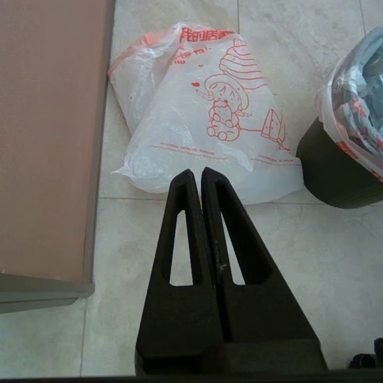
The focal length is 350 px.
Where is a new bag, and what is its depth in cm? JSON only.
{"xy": [202, 132], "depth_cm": 60.6}
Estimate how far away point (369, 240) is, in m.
0.70
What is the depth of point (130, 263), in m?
0.67
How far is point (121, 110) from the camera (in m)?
0.72
